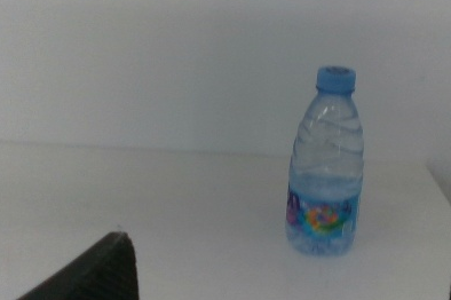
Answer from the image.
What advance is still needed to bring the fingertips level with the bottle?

Roughly 30.1 centimetres.

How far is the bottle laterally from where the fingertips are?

4.3 centimetres right, more or less.

